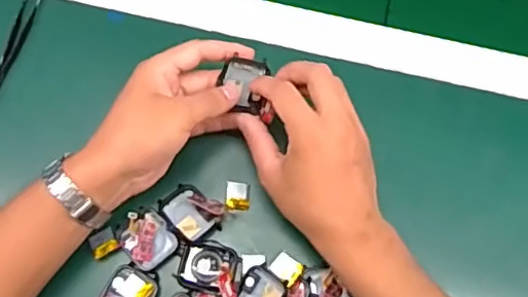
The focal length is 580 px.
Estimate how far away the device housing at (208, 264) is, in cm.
44.6
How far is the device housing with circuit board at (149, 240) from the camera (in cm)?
45.1
